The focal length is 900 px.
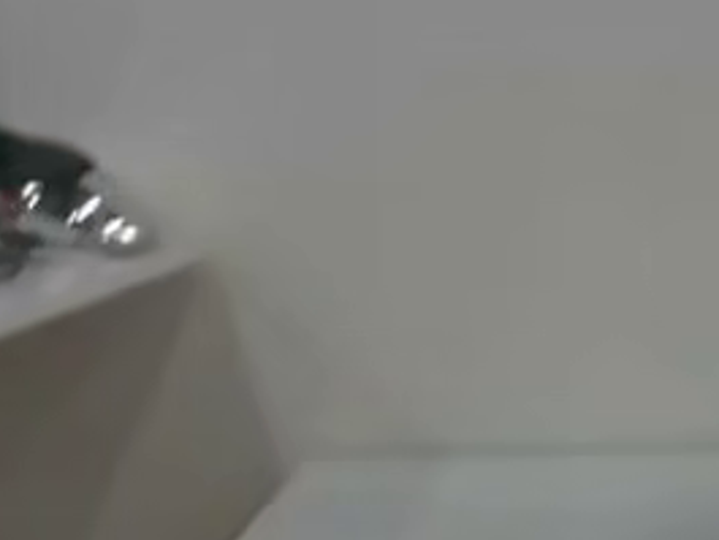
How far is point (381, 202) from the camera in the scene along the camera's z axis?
2.673 feet

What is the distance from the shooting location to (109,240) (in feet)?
2.666

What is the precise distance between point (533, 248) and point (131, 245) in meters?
0.345

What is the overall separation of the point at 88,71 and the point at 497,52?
0.372m

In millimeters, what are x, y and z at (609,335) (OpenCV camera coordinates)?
(223, 57, 772)

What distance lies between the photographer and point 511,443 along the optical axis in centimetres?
80.6

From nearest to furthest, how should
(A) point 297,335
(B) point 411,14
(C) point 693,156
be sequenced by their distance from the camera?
(C) point 693,156 < (B) point 411,14 < (A) point 297,335

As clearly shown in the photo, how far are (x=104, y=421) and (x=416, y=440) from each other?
31.3 cm

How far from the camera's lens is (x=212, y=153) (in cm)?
85.3

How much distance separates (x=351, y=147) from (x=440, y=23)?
0.132m

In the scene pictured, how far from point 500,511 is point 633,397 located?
0.591 ft

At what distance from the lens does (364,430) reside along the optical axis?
33.32 inches

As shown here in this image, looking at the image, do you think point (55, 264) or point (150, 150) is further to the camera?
point (150, 150)

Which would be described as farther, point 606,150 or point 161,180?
point 161,180

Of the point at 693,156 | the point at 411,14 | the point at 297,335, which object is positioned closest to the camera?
the point at 693,156

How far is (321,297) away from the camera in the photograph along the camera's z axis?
842 millimetres

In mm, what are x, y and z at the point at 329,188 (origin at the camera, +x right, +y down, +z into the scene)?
(-23, -71, 826)

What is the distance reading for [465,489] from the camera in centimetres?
72.9

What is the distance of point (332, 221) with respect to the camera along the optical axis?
83.0 centimetres

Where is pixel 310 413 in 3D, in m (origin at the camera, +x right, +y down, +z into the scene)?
(-0.044, 0.137, 0.859)

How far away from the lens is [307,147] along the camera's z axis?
827mm

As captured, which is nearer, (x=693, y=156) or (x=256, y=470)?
(x=693, y=156)

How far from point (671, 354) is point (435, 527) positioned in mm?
266
